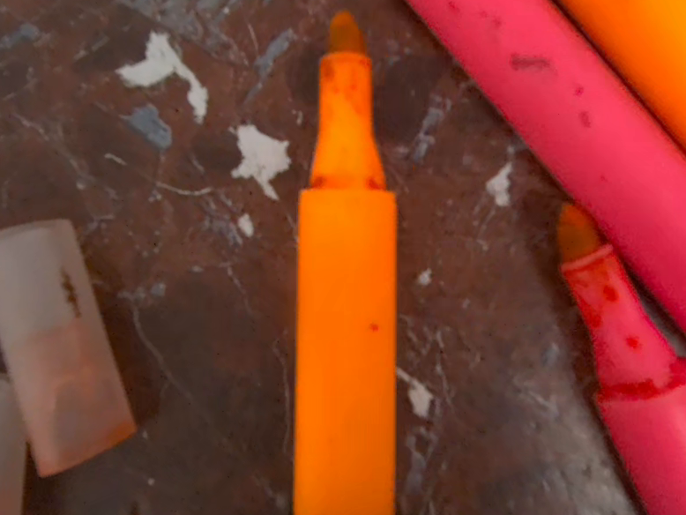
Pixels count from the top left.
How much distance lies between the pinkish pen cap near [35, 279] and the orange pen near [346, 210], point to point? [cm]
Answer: Close to 5.1 cm.
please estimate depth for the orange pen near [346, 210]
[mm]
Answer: Estimated at 86 mm.
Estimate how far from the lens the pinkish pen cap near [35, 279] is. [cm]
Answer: 9.4 cm.
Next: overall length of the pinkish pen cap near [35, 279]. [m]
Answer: 0.036 m or so.
